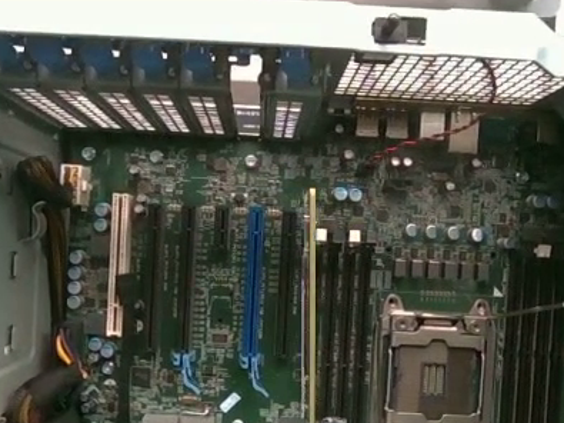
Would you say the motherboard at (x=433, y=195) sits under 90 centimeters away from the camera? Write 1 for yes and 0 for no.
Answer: 1
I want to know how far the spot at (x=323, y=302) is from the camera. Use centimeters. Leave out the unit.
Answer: 34.4
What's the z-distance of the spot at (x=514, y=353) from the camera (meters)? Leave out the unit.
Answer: 0.347
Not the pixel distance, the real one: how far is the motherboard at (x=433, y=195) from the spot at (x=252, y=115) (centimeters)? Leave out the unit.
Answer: 13.2
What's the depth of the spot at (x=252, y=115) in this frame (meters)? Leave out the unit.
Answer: 0.291
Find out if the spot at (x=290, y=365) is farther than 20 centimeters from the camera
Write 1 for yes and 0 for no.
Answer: 1
